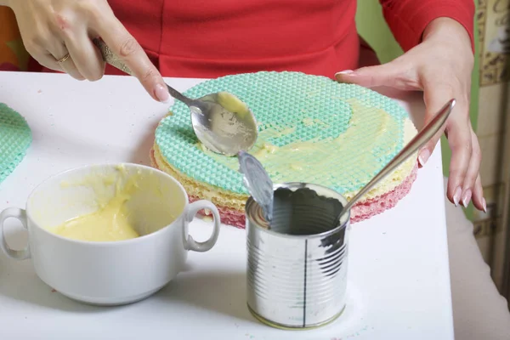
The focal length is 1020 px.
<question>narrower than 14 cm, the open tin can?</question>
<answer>yes</answer>
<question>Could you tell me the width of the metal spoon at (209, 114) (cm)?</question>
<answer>4.5 cm</answer>
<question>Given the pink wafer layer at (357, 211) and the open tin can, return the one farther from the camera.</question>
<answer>the pink wafer layer</answer>
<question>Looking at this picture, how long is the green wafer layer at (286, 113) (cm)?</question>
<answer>22.4 cm</answer>
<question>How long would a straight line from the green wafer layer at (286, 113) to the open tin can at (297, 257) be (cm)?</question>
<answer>27.6 cm</answer>
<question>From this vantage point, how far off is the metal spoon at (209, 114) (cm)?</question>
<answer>90.4 cm</answer>
